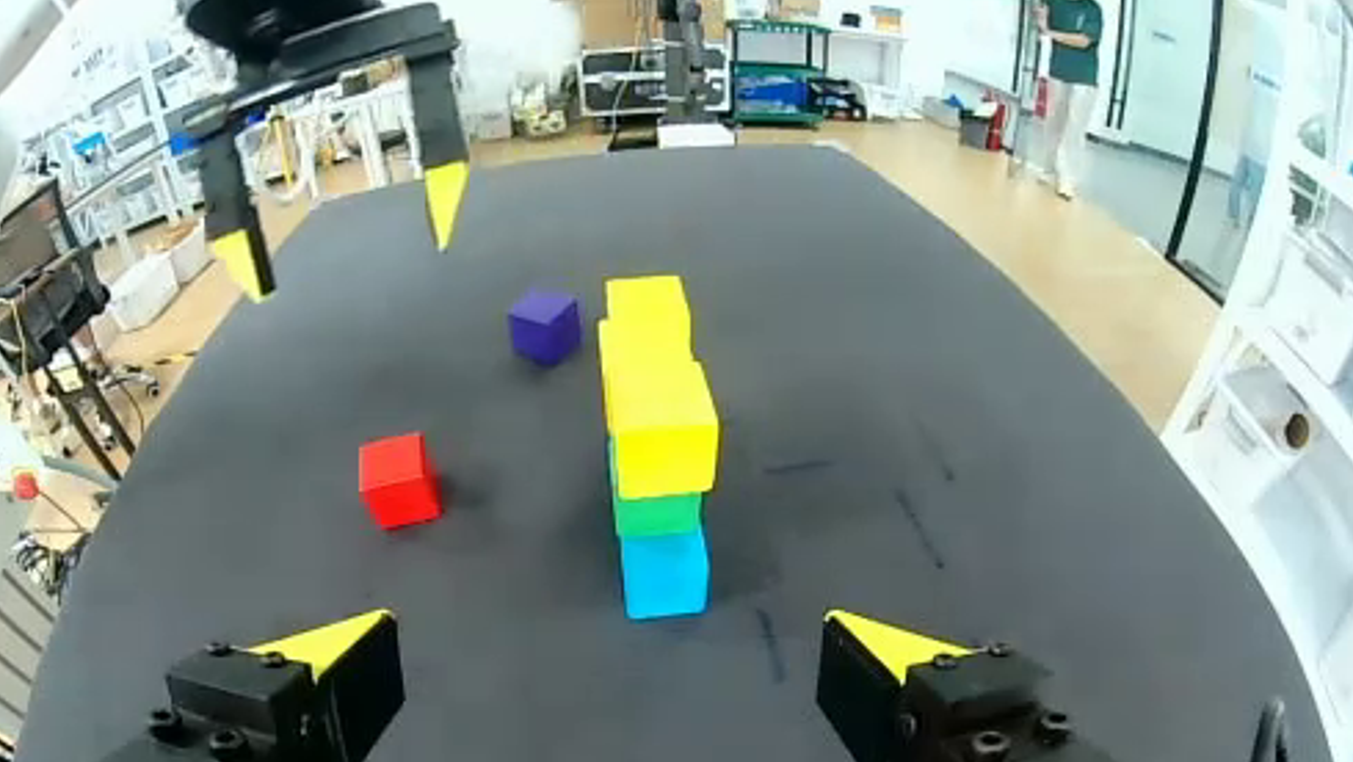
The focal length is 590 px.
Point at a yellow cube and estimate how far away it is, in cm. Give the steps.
Position in the image: (658, 407)
Endpoints: (658, 363), (671, 494)
Size in the image = sqrt((671 - 658)^2 + (494 - 363)^2) = 132 px
Real size: about 4.2 cm
Distance from the camera = focal length * real size / size in the image = 590 * 4.2 / 132 = 18.8 cm
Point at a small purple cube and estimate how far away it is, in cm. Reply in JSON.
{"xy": [542, 324], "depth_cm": 32.4}
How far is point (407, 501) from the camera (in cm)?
24.6
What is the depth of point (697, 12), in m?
2.039
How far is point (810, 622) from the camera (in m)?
0.209
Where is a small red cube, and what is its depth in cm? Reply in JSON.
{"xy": [401, 492], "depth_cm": 24.1}
